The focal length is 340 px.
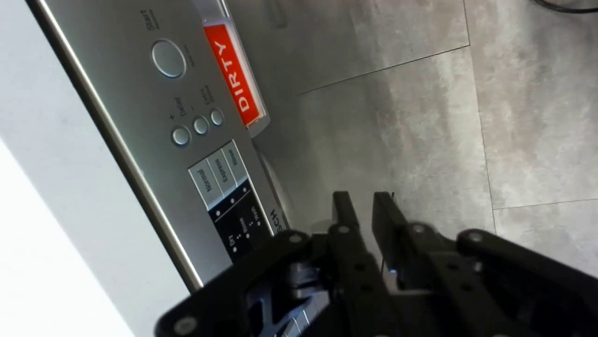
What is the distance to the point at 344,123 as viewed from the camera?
0.96 metres

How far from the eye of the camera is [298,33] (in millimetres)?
888

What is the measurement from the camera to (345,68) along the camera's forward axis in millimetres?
904

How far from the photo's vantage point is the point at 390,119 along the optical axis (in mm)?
936

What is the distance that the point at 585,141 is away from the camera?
831 millimetres

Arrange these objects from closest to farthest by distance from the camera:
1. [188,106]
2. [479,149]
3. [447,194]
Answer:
[188,106] < [479,149] < [447,194]

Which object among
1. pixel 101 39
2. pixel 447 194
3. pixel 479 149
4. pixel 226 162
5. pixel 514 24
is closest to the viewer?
pixel 101 39

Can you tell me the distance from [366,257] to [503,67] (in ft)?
2.92

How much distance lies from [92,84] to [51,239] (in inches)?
2.81

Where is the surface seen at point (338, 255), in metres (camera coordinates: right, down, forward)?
(0.011, 0.026, 0.104)

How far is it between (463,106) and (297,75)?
438 millimetres

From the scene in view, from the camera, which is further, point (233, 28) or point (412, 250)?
point (233, 28)

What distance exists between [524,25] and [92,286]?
933mm

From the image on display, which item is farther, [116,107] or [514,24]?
[514,24]

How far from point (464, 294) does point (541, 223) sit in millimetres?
1068

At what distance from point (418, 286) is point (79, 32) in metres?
0.18

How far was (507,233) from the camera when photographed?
98.7 centimetres

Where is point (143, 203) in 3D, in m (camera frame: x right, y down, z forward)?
(-0.082, 0.017, 0.179)

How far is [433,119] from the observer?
90.7 centimetres

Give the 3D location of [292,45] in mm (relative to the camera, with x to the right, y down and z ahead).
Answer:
(-23, -327, 900)

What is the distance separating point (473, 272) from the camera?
0.314 feet

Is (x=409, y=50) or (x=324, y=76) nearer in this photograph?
(x=409, y=50)

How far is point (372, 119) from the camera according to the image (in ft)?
3.10
